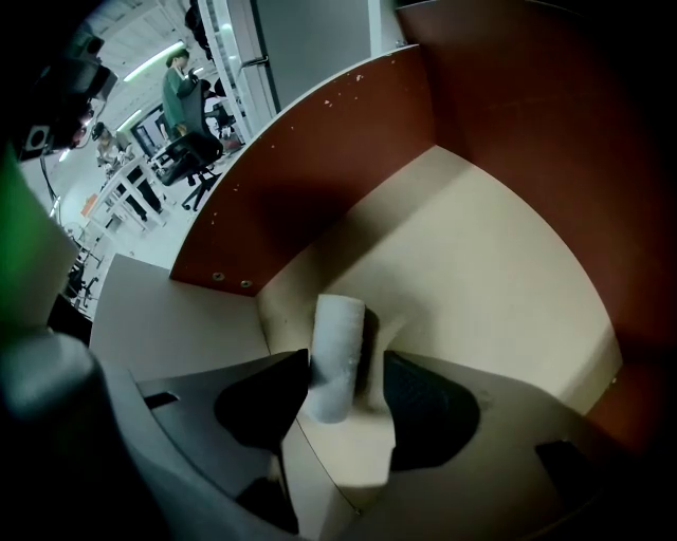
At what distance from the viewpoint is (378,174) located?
5.28 inches

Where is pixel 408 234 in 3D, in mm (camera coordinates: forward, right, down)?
(124, 56, -31)

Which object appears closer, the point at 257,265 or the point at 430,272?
the point at 430,272

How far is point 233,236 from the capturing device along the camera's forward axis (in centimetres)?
11.5

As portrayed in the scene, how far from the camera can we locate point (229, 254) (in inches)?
4.88

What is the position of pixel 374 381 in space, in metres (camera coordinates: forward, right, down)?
(0.112, 0.027, 0.090)

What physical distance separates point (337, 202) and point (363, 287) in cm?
8.1

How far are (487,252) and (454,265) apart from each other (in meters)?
0.029

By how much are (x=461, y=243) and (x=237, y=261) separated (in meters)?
0.193

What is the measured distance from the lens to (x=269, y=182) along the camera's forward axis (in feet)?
0.326

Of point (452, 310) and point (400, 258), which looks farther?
point (400, 258)

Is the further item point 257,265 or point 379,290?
point 257,265

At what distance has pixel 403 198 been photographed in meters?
0.131

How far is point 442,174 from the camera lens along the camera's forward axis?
11.9 cm

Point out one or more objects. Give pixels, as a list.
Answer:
- drawer [497, 254]
- roll [336, 364]

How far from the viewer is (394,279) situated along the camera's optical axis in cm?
12.3

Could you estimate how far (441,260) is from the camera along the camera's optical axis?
0.110 metres

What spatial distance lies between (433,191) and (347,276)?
0.108 m
